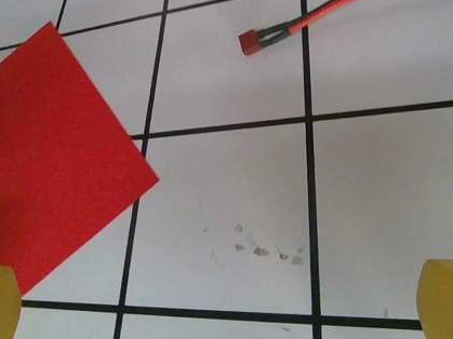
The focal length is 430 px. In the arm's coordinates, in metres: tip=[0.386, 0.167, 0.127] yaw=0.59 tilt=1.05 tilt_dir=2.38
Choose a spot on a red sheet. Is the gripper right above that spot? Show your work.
Red sheet: at (1, 157)
Where the gripper would land: (309, 336)
Error right in the image ≈ -0.202 m
Error up in the image ≈ 0.124 m
Image right, in the arm's axes = (cos(yaw), sin(yaw)) = (cos(0.59), sin(0.59)) = (0.831, 0.556)
Image up, in the arm's axes = (-sin(yaw), cos(yaw)) = (-0.556, 0.831)
Move = error right · image right + error up · image up = -0.202 · (0.831, 0.556) + 0.124 · (-0.556, 0.831) = (-0.237, -0.009) m
Target = tip + move = (0.386, 0.167) + (-0.237, -0.009) = (0.149, 0.158) m
Length of the move = √((-0.237)² + (-0.009)²) = 0.237 m
Lined up (within 0.02 m)? 0.237 ≥ 0.02, so no
